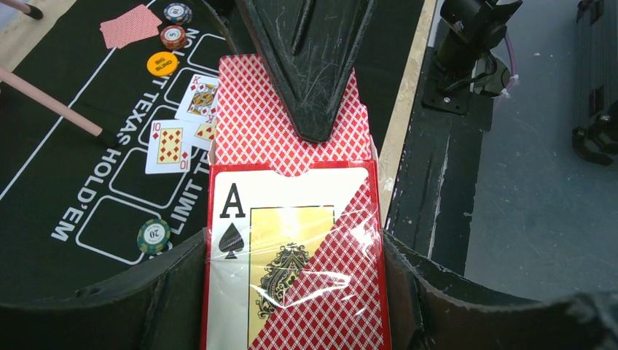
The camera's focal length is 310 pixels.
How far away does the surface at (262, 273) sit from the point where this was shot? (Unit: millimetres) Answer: 107 mm
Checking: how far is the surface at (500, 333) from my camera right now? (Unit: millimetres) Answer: 50 mm
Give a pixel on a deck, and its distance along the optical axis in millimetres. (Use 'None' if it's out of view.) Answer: (255, 124), 125 mm
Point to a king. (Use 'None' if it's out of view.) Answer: (197, 98)
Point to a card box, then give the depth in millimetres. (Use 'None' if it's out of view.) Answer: (291, 262), 107 mm
